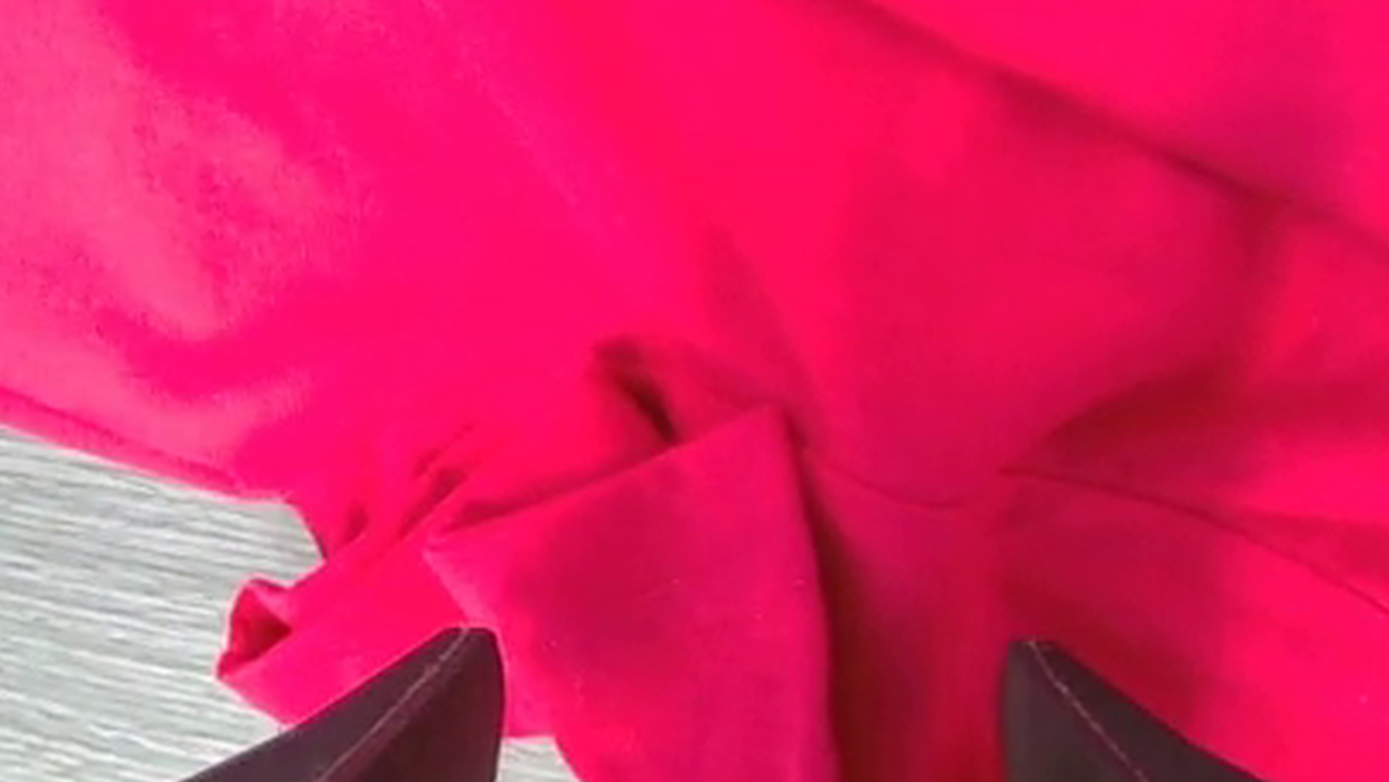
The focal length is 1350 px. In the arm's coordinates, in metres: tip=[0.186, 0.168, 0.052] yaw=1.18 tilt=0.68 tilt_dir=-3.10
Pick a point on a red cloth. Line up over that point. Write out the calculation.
Red cloth: pixel (804, 193)
Where the gripper would land: (798, 603)
Gap right in the image: about -0.002 m
Gap up in the image: about 0.050 m
Image right, in the arm's axes = (cos(yaw), sin(yaw)) = (cos(1.18), sin(1.18)) = (0.381, 0.925)
Image up, in the arm's axes = (-sin(yaw), cos(yaw)) = (-0.925, 0.381)
Move = gap right * image right + gap up * image up = -0.002 * (0.381, 0.925) + 0.050 * (-0.925, 0.381) = (-0.047, 0.017) m
Target = tip + move = (0.186, 0.168) + (-0.047, 0.017) = (0.139, 0.185) m
Length of the move = sqrt((-0.047)^2 + 0.017^2) = 0.050 m
Lined up already (within 0.02 m)? 0.050 >= 0.02, so no
